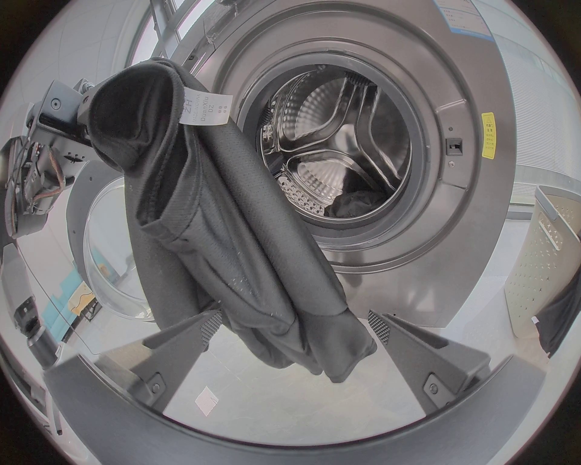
Query: Find the depth of the spot at <427, 202>.
Result: 7.0 inches
Query: Need to know how much deeper the spot at <269, 153> is than the spot at <343, 255>.
Result: 8.9 inches
Query: The spot at <301, 103> or the spot at <412, 236>, which one's closer?
Result: the spot at <412, 236>
Query: Okay, the spot at <351, 179> versus the spot at <347, 265>: which one's closer to the camera?
Result: the spot at <347, 265>
Query: How far is the spot at <301, 103> to the spot at <343, 255>?
Result: 19.2 inches
Query: what's the real distance the spot at <351, 179> to the spot at <412, 236>
Result: 12.9 inches
Query: How far off is the spot at <347, 265> from the spot at <269, 153>?
Result: 18.5 inches
